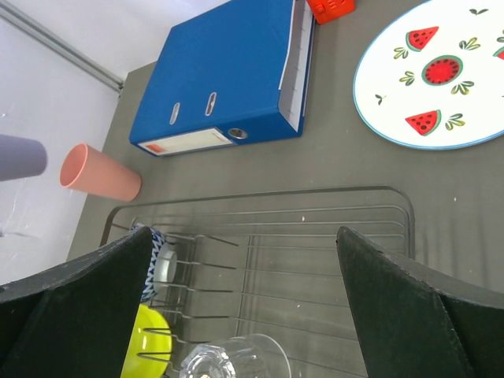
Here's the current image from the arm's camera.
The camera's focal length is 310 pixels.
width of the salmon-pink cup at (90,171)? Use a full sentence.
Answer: The width of the salmon-pink cup at (90,171) is 7.4 cm.
